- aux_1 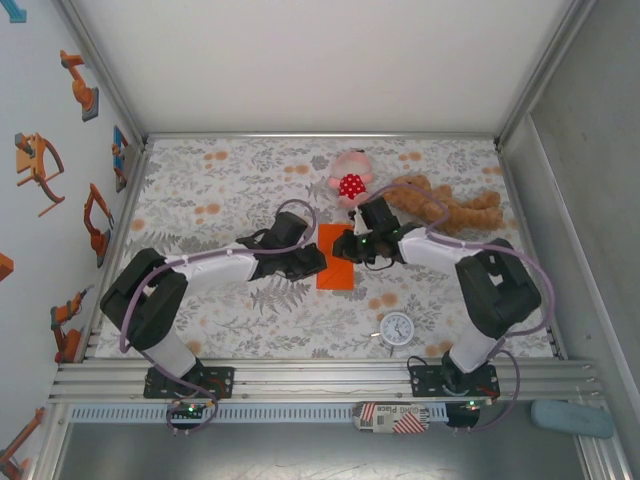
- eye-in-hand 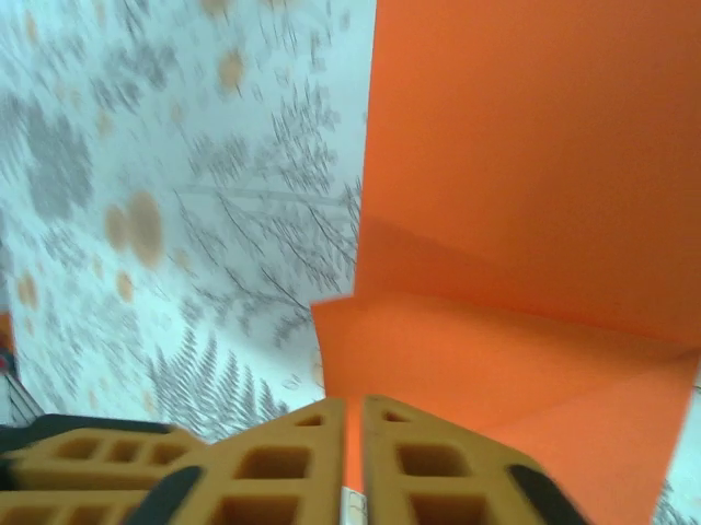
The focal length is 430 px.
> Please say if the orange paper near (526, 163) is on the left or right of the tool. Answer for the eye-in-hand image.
Confirmed: right.
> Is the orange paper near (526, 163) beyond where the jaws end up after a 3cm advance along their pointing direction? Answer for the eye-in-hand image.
yep
